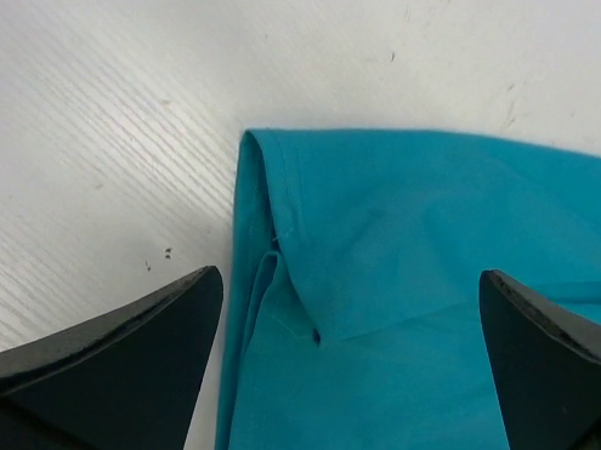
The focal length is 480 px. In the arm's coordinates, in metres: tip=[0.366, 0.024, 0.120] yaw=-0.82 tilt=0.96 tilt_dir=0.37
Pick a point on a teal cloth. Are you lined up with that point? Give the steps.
Teal cloth: at (358, 375)
Where the gripper would land if lowered straight down: (265, 251)
Gap right in the image ≈ 0.055 m
Gap up in the image ≈ -0.073 m
Image right, in the arm's axes = (cos(yaw), sin(yaw)) = (cos(-0.82), sin(-0.82)) = (0.682, -0.731)
Image up, in the arm's axes = (-sin(yaw), cos(yaw)) = (0.731, 0.682)
Move = gap right × image right + gap up × image up = 0.055 × (0.682, -0.731) + (-0.073) × (0.731, 0.682) = (-0.016, -0.090) m
Goal = tip + move = (0.366, 0.024) + (-0.016, -0.090) = (0.350, -0.066) m
Distance to move = √((-0.016)² + (-0.090)²) = 0.091 m
Lined up (within 0.02 m)? 0.091 ≥ 0.02, so no
